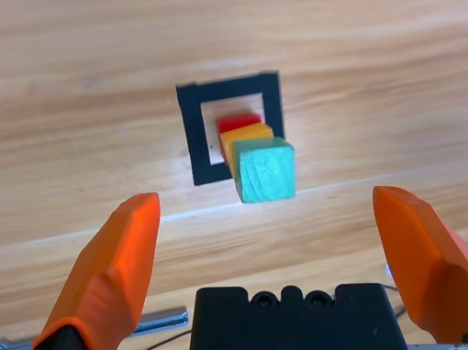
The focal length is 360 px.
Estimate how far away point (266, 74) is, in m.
0.36
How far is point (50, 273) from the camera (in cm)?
38.2
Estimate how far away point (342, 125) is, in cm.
38.9
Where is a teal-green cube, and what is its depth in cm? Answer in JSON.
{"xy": [265, 159], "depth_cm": 25.9}
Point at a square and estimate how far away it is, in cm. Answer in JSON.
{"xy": [194, 93], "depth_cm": 35.5}
